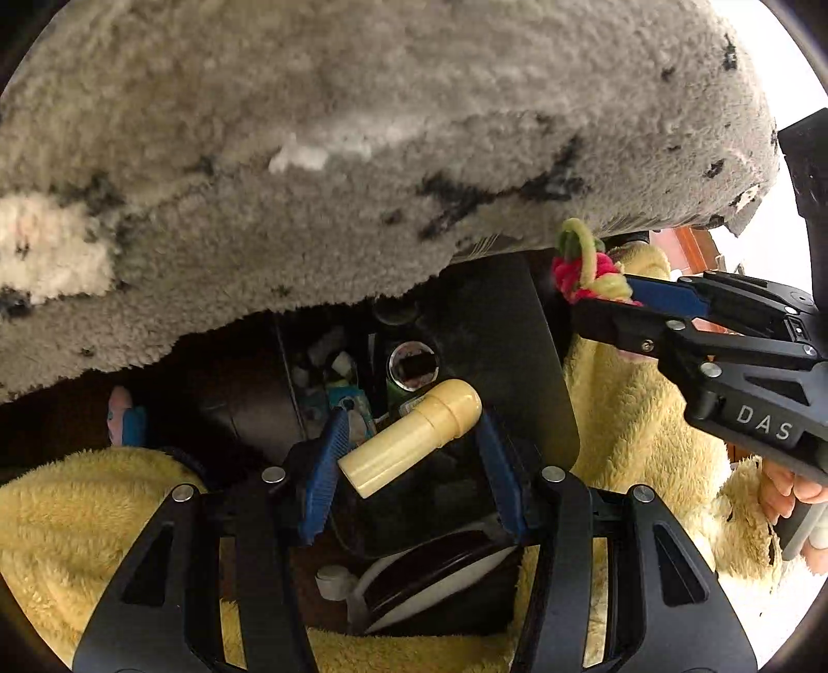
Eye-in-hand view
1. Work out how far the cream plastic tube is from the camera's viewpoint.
101 millimeters
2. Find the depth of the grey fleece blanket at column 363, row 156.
76 millimeters
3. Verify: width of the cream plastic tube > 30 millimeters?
No
